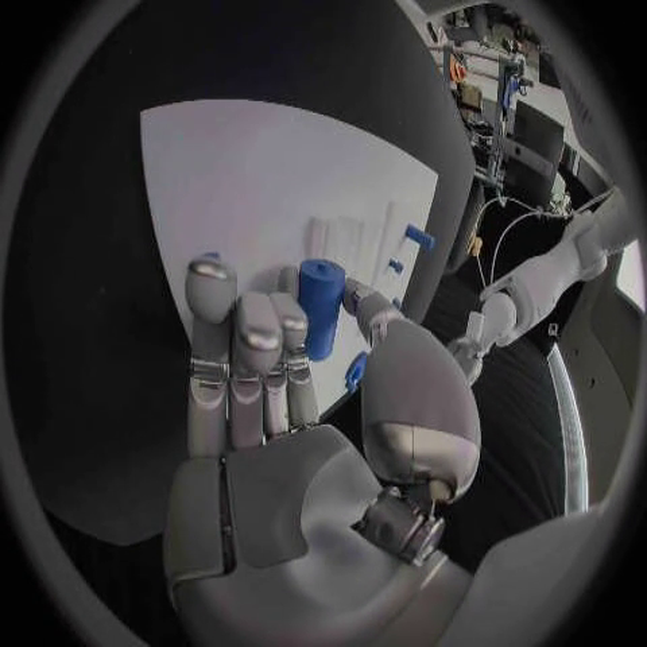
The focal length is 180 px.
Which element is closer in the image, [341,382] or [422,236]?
[422,236]

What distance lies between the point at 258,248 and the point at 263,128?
2.58 inches

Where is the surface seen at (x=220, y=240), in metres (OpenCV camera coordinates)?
(-0.062, -0.042, 0.101)

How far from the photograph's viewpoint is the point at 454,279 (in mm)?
2205

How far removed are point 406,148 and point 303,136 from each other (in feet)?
0.499

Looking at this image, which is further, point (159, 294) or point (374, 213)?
point (374, 213)

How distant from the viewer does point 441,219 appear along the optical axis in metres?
0.346

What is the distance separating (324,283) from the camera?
0.116 m

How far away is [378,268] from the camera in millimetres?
233

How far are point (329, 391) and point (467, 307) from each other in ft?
7.249

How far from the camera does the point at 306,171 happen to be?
4.53 inches

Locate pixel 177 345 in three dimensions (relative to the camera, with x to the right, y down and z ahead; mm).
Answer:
(-105, 14, 110)

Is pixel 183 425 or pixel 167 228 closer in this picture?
pixel 167 228

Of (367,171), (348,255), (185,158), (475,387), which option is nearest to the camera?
(185,158)

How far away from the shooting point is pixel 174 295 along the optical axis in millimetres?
94

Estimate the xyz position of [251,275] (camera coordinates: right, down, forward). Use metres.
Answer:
(-0.050, -0.028, 0.128)

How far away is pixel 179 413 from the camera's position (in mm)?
133

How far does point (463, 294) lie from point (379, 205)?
2.531 meters

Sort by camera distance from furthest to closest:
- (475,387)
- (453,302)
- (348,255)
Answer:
(453,302), (475,387), (348,255)

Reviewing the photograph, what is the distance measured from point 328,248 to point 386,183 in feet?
0.312

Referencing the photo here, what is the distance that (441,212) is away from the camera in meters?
0.327

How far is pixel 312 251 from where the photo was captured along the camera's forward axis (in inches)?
6.03

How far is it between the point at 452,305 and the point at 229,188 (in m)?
2.223
